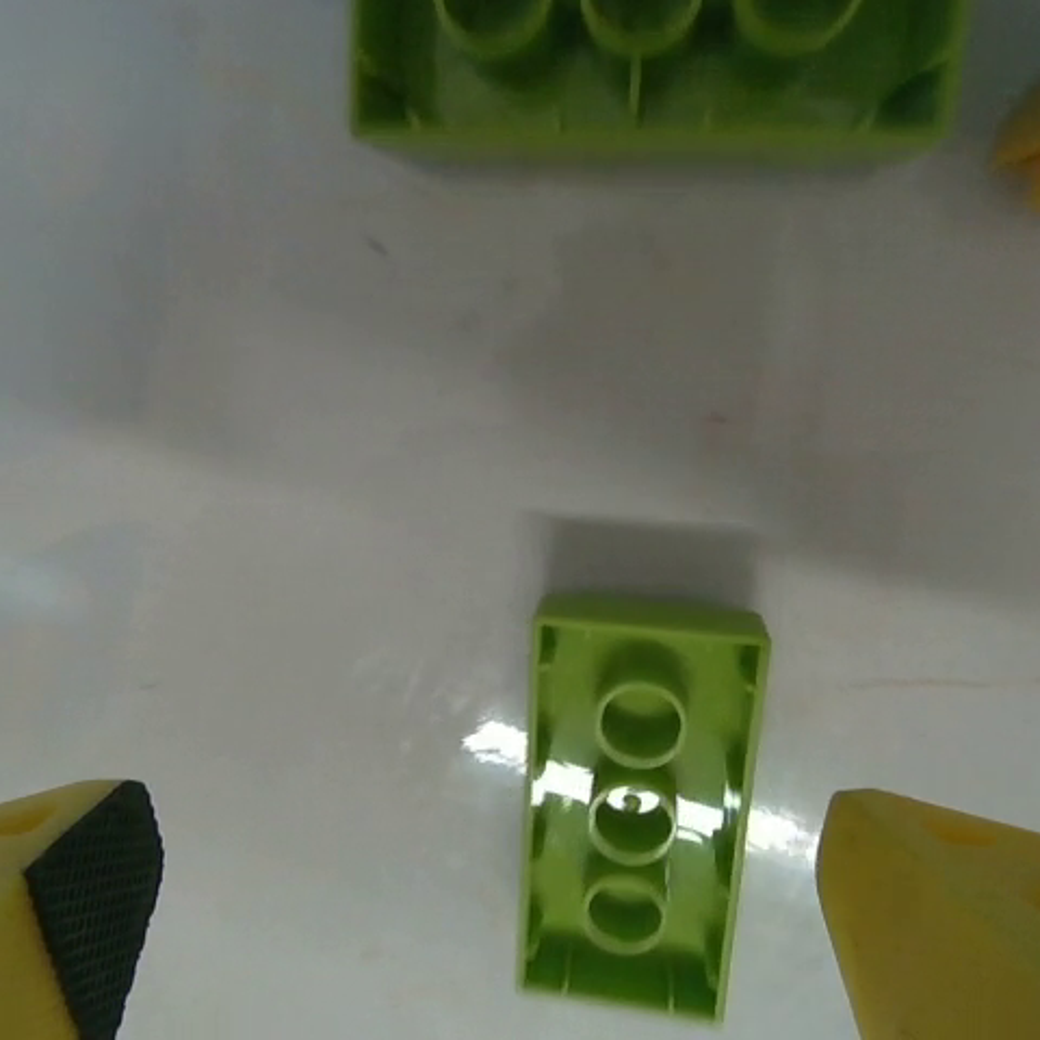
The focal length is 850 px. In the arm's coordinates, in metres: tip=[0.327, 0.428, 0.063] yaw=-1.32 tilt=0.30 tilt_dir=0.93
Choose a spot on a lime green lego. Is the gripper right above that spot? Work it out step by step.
Lime green lego: at (646, 683)
Spot straight below the gripper: (525, 700)
Gap right in the picture ≈ 0.017 m
Gap up in the picture ≈ 0.005 m
Picture right, in the arm's axes = (cos(yaw), sin(yaw)) = (cos(-1.32), sin(-1.32)) = (0.248, -0.969)
Picture up, in the arm's axes = (-sin(yaw), cos(yaw)) = (0.969, 0.248)
Move = gap right × picture right + gap up × picture up = 0.017 × (0.248, -0.969) + 0.005 × (0.969, 0.248) = (0.009, -0.015) m
Target = tip + move = (0.327, 0.428) + (0.009, -0.015) = (0.336, 0.413) m
Length of the move = √(0.009² + (-0.015)²) = 0.017 m
Lined up (within 0.02 m)? 0.017 < 0.02, so yes
